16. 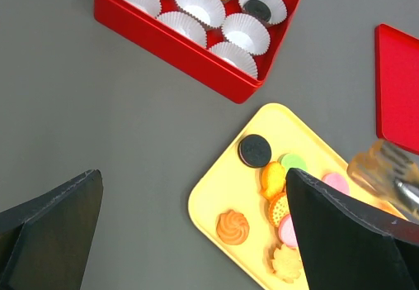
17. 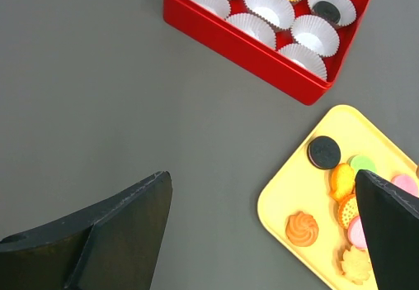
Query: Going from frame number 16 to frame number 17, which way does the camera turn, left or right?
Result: left
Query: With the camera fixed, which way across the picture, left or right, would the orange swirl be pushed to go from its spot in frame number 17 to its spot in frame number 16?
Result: left
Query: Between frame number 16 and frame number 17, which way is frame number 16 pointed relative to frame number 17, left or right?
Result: right
